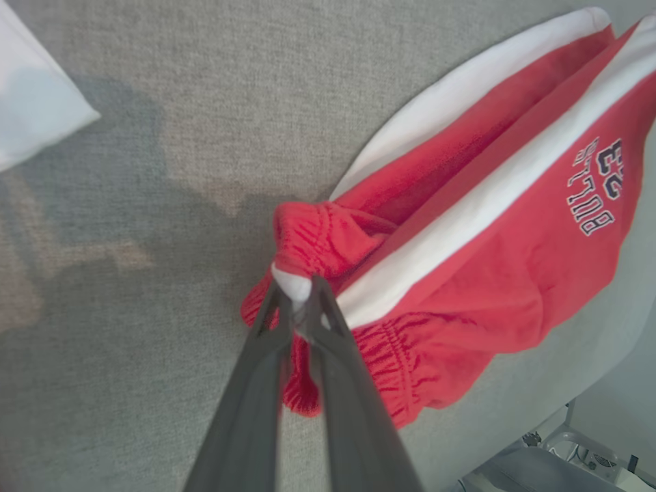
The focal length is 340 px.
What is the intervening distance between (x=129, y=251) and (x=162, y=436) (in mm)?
82

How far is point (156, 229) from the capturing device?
12.1cm

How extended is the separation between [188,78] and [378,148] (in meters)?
0.091

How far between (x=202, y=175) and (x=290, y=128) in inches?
1.72

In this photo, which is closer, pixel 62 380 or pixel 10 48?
pixel 10 48

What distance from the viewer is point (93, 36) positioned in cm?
10.1

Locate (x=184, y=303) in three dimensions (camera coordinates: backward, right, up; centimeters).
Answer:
(-13.2, -5.7, -2.3)

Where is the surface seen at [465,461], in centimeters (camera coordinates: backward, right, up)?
(-33.6, 13.4, -21.0)

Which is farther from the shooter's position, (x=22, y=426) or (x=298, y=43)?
(x=298, y=43)

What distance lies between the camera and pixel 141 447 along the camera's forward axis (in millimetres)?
135

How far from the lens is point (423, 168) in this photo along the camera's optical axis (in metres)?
0.173

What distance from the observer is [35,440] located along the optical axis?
4.39 inches

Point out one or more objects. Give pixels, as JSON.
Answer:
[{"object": "waistband", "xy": [317, 236]}]

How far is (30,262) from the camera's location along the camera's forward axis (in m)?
0.101

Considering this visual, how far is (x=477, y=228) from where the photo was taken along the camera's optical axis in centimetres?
13.2

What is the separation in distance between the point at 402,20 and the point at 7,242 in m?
0.197

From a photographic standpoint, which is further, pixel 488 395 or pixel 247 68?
pixel 488 395

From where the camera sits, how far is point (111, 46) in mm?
104
